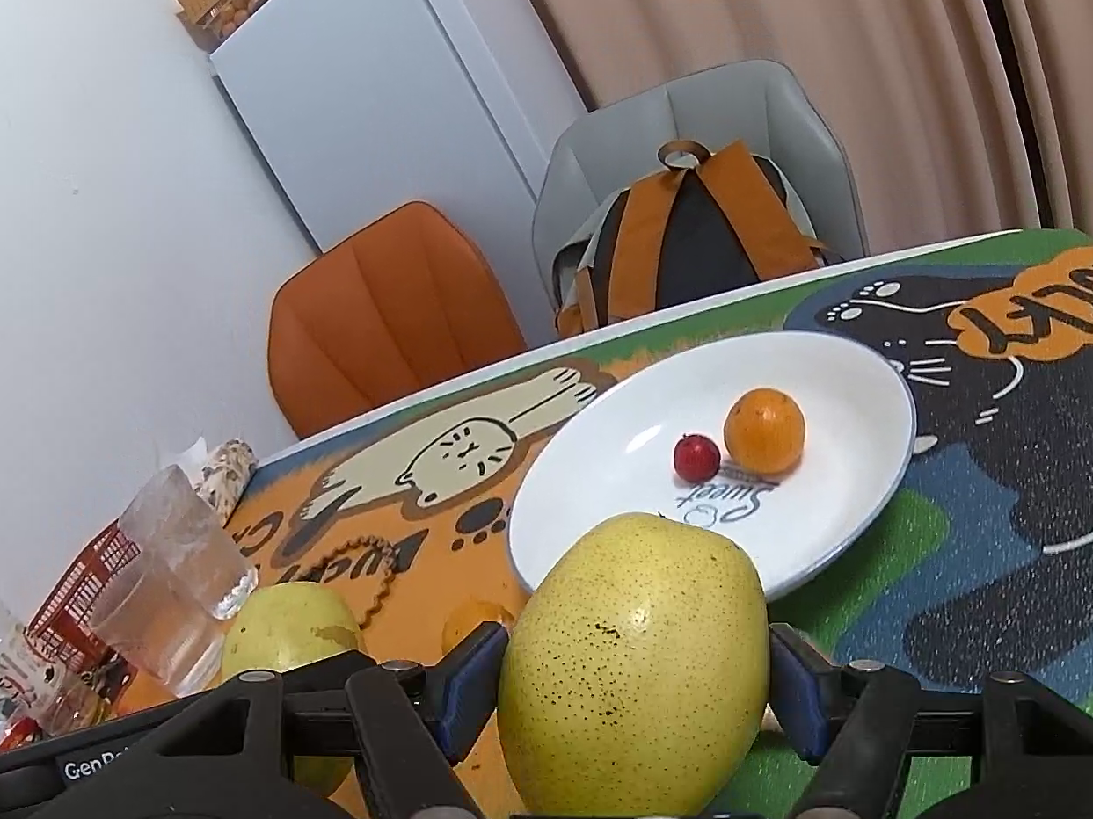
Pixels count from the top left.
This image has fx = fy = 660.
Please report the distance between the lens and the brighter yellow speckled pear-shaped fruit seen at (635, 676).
110 mm
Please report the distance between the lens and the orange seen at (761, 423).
311 mm
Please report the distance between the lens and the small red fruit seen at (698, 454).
343 mm
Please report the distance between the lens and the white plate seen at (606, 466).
373 mm
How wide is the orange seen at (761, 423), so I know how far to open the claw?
40 mm
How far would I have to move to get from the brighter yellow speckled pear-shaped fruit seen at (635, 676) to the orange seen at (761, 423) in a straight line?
218 mm
